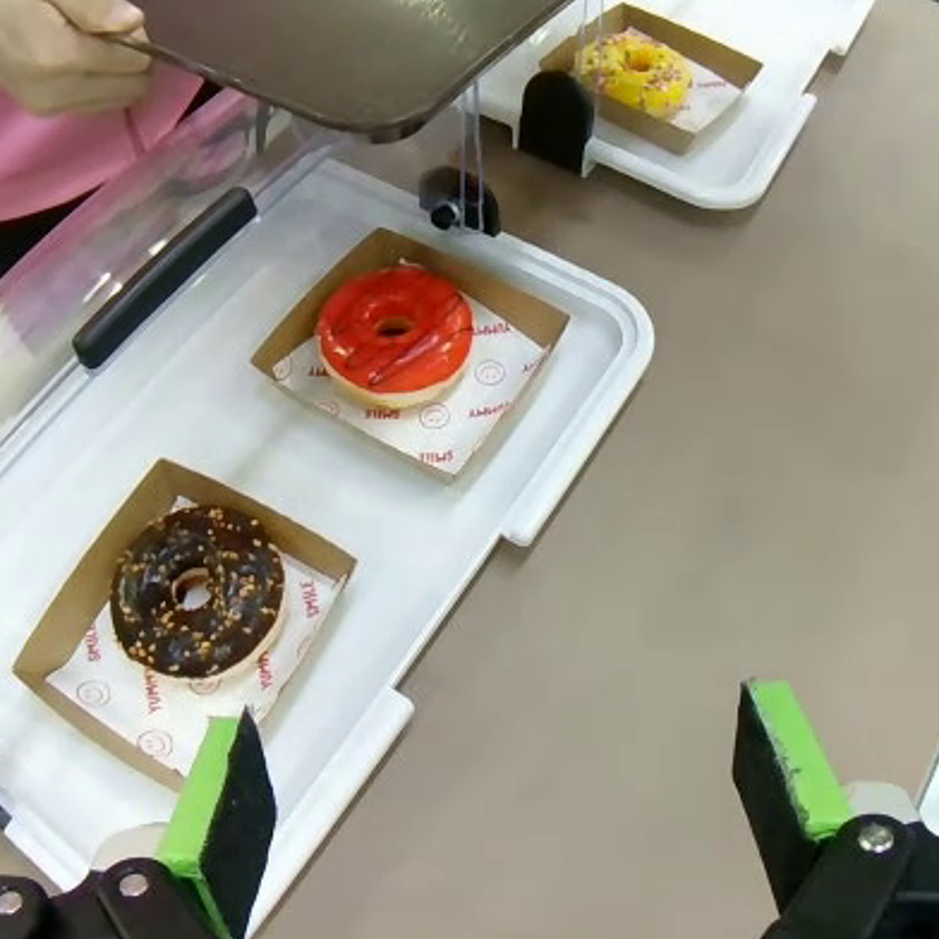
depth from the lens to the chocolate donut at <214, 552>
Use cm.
42 cm

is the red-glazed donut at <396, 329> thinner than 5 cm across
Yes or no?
No

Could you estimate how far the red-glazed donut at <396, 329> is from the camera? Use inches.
20 in

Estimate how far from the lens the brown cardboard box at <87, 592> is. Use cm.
42 cm

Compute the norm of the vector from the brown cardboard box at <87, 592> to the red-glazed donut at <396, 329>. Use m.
0.23 m

